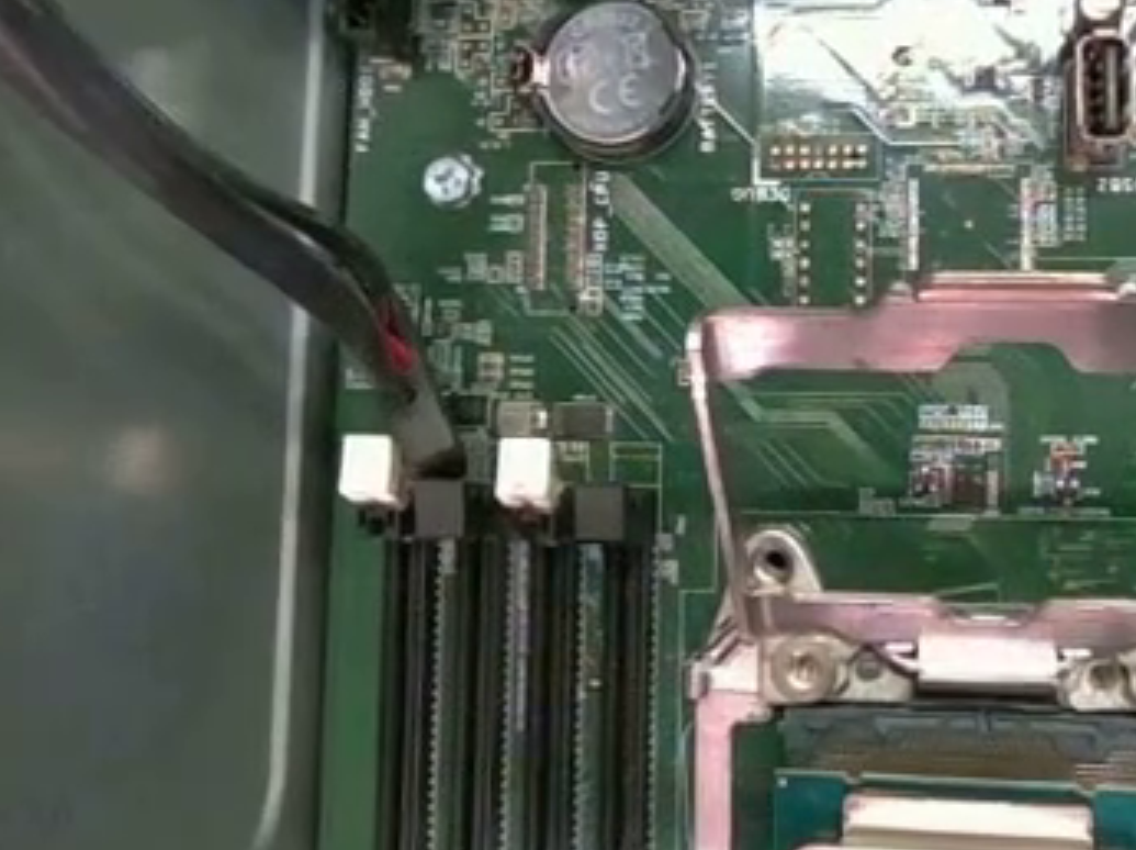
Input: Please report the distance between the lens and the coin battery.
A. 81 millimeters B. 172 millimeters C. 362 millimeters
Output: B
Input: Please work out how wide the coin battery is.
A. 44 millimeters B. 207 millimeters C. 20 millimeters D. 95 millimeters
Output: C
